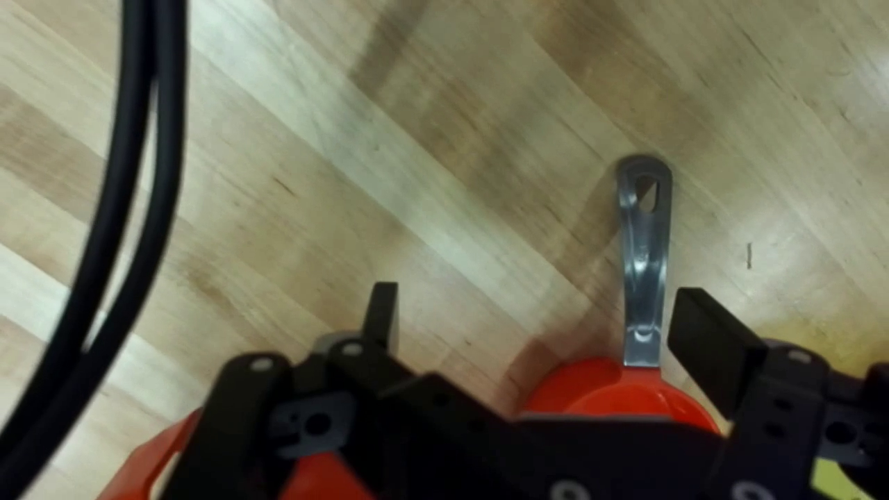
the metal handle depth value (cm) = 18
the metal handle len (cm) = 8
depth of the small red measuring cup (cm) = 18
